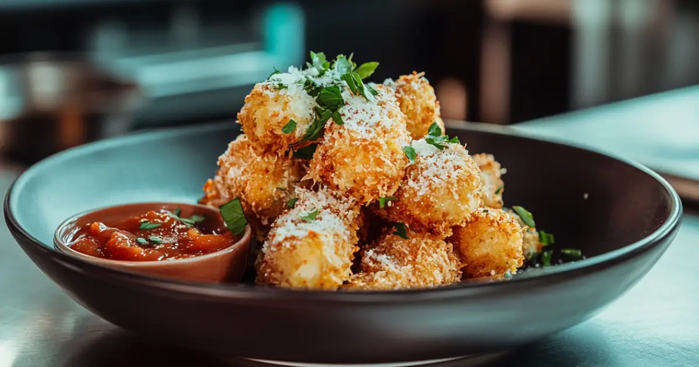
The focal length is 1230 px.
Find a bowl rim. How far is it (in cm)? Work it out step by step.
Position in the image: (346, 297)
Edge pixels: (13, 233), (669, 238)
Size in the image = sqrt((669 - 13)**2 + (238 - 233)**2) = 656 px
Actual size ~ 21.4 cm
Depth = focal length * actual size / size in the image = 1230 * 21.4 / 656 = 40.1 cm
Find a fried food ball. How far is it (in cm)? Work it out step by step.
Position in the image: (364, 148)
Edge pixels: (345, 194), (388, 90)
Size in the image = sqrt((388 - 345)**2 + (194 - 90)**2) = 113 px
Actual size ~ 4.3 cm
Depth = focal length * actual size / size in the image = 1230 * 4.3 / 113 = 46.8 cm
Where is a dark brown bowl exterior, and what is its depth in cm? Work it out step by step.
Position in the image: (352, 318)
Edge pixels: (24, 249), (660, 254)
Size in the image = sqrt((660 - 24)**2 + (254 - 249)**2) = 636 px
Actual size ~ 21.4 cm
Depth = focal length * actual size / size in the image = 1230 * 21.4 / 636 = 41.4 cm
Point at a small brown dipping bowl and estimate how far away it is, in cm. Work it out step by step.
Position in the image: (165, 268)
Edge pixels: (59, 226), (244, 260)
Size in the image = sqrt((244 - 59)**2 + (260 - 226)**2) = 188 px
Actual size ~ 7.2 cm
Depth = focal length * actual size / size in the image = 1230 * 7.2 / 188 = 47.1 cm
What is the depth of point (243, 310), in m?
0.388
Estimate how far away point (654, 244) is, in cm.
42.8
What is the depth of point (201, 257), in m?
0.457
